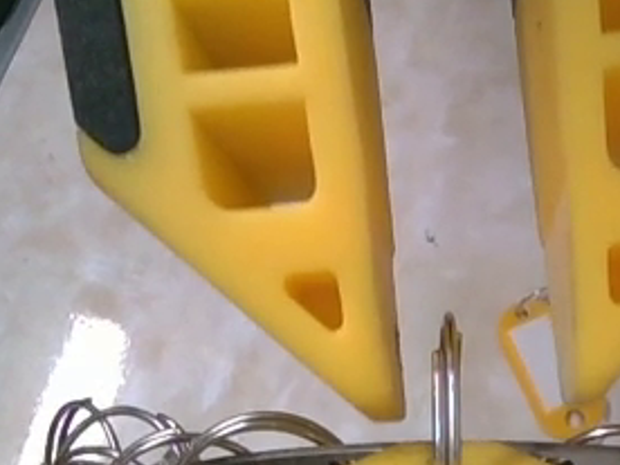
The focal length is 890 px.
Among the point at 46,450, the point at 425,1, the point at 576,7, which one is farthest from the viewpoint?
the point at 425,1

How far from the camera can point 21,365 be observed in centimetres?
30.0

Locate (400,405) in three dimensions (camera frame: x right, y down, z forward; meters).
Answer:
(0.009, 0.017, 0.088)

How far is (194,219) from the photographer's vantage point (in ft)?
0.279

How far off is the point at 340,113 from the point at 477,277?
23.0cm

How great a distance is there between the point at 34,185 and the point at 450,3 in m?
0.184

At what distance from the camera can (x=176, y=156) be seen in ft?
0.277

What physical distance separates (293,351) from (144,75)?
0.096ft

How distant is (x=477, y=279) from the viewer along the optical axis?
0.995ft

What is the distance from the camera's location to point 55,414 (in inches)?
11.41

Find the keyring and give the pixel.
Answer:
(448, 374)

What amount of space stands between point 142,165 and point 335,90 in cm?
1.9

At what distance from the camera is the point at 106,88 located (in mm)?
85

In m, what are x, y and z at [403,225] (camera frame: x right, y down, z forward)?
(0.034, -0.003, 0.317)

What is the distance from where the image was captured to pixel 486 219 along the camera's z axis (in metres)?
0.316

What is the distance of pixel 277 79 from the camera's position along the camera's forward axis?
0.082 metres

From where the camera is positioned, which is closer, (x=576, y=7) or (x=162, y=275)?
(x=576, y=7)

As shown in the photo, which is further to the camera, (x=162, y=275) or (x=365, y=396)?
(x=162, y=275)
